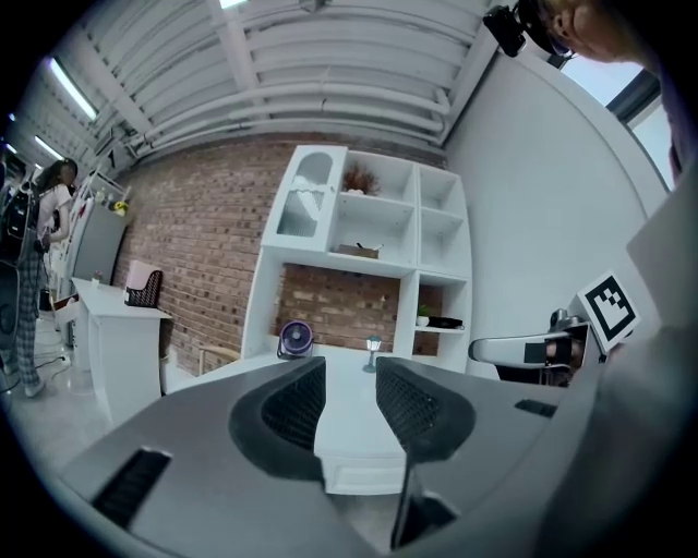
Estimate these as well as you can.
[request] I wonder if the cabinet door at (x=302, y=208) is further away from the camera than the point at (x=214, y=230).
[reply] no
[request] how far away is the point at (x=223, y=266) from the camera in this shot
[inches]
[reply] 37.7
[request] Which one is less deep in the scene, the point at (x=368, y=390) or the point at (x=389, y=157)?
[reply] point at (x=368, y=390)
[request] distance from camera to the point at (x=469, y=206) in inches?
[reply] 38.4
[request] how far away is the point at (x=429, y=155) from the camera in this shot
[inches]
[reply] 49.5
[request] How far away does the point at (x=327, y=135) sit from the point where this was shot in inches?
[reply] 48.5
